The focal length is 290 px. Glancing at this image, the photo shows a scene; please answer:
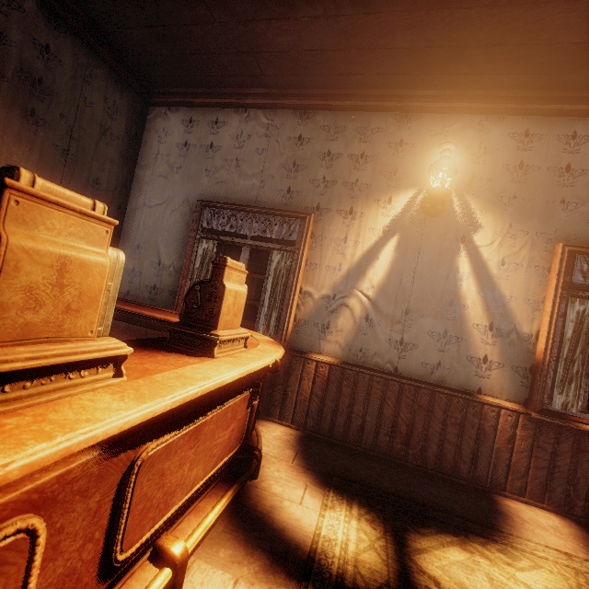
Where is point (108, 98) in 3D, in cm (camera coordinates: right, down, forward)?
(-231, -243, 364)

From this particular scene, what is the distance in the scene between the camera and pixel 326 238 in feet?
11.3

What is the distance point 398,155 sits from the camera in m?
3.31

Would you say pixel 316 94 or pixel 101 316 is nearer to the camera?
pixel 101 316

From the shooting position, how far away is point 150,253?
13.2 ft

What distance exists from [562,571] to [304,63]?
4.79 meters

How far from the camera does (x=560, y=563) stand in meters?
2.01

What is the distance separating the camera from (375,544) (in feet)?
6.03

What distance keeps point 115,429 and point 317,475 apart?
2.19 metres

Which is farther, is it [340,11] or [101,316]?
[340,11]

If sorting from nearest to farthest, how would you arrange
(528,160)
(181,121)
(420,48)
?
(420,48), (528,160), (181,121)

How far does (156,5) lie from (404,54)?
2.45 metres

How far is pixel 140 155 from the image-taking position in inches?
166

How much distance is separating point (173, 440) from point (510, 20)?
12.3ft

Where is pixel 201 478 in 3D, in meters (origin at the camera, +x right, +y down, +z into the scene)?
(-0.49, 0.96, 1.54)

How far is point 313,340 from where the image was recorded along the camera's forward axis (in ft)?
11.1

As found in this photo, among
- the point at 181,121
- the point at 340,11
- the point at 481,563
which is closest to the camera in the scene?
the point at 481,563

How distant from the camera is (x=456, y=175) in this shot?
314 centimetres

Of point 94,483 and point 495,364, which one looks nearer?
point 94,483

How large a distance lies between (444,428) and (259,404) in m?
1.90

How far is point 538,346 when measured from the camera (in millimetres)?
2811

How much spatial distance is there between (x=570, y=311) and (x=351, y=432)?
241cm

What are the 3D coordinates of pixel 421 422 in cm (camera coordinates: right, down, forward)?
(129, 131, 300)
